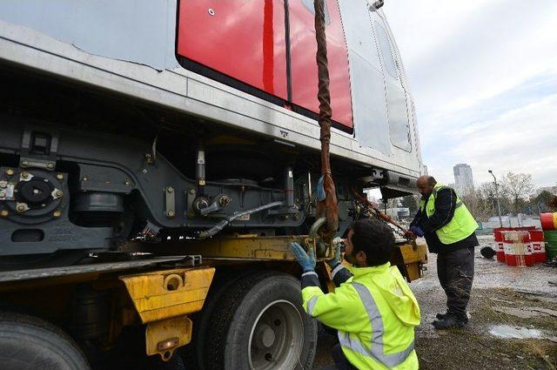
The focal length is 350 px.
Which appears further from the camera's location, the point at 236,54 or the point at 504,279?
the point at 504,279

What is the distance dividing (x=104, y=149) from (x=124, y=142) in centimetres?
14

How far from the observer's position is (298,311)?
2.80m

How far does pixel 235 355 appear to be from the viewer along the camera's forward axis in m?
2.32

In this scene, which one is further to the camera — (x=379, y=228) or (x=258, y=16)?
(x=258, y=16)

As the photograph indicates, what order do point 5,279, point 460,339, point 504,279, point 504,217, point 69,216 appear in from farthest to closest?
point 504,217, point 504,279, point 460,339, point 69,216, point 5,279

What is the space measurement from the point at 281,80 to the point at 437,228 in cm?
296

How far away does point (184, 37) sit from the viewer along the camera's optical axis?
2203 millimetres

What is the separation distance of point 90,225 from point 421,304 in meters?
5.26

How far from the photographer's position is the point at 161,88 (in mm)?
2021

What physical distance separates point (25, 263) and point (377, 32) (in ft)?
15.4

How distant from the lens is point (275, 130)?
273 centimetres

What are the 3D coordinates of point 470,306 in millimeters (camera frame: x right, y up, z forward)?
(2954, -1862, 5383)

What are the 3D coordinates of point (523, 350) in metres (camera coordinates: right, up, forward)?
(2.45, -1.65, 3.50)

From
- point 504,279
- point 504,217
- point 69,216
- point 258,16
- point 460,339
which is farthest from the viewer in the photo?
point 504,217

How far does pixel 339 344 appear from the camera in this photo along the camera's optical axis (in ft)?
6.72

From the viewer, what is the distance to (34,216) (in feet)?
6.17

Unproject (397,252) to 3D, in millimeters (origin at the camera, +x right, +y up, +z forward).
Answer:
(1488, -839, 4379)

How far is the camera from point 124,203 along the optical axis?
2510 millimetres

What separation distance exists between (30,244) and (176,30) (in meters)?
1.48

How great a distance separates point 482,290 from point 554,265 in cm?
414

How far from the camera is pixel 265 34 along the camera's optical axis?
9.13ft

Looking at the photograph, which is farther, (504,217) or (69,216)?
(504,217)
